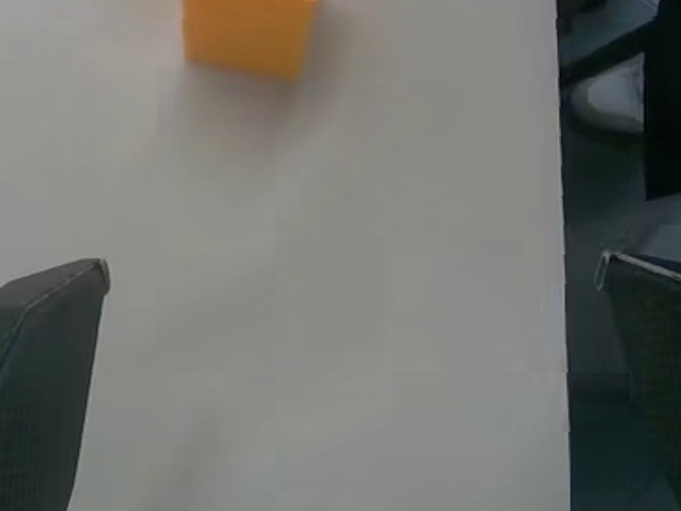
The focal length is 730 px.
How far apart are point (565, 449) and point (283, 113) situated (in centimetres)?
10.4

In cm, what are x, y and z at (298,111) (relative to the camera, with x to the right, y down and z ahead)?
(-1.1, -3.6, 18.2)

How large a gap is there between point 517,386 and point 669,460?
8.2 cm

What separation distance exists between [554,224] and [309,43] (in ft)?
0.255

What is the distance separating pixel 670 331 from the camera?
0.294 ft

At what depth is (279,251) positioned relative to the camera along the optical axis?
170mm

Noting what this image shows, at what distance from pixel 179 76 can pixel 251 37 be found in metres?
0.021

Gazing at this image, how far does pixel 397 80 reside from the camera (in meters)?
0.189

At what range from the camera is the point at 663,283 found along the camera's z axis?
91mm

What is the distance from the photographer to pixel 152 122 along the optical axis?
0.174 meters

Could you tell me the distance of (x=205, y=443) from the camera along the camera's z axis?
0.146 m

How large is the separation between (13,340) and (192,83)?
0.122 m

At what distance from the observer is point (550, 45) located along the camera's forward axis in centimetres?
20.2

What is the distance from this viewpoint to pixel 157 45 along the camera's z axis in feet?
0.590

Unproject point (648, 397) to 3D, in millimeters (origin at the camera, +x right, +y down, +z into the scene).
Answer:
(39, 18, 96)

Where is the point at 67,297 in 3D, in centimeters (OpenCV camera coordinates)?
(-3.2, 0.5, 8.4)

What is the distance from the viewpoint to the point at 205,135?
176 mm
